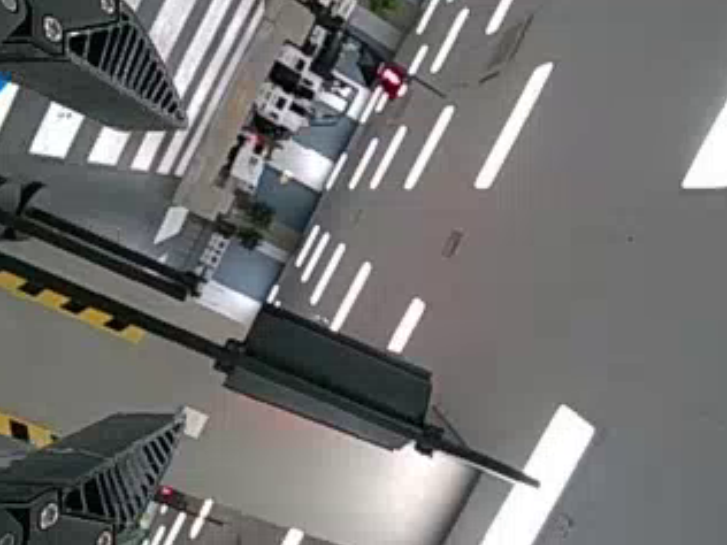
(1) Which is at less depth: the surface at <504, 148> or the surface at <3, 389>? Reply in plain English.
Solution: The surface at <3, 389> is nearer the lens.
(2) Given the surface at <212, 72> and the surface at <659, 306>, return the one farther from the camera. Reply in plain English.
Solution: That would be the surface at <212, 72>.
(3) Depth check: is the surface at <498, 481> in front of the surface at <247, 24> from the camera's point of view? (Y/N)
Solution: Y.
(4) Is the surface at <679, 364> more than 0.9 m from where the picture was taken? (Y/N)
Solution: Y.
(5) How much is the distance from the surface at <212, 72> to the surface at <679, 364>? Reply in plain English.
Solution: roughly 4.19 m
(6) Roughly how far is the surface at <3, 389> from the surface at <504, 148> in the actual scene? Reply in plain English.
Solution: Somewhere around 3.71 m.
(7) Checking: how far is the surface at <498, 481> from the surface at <247, 24>? Reply in plain English.
Solution: Looks like 4.54 m.
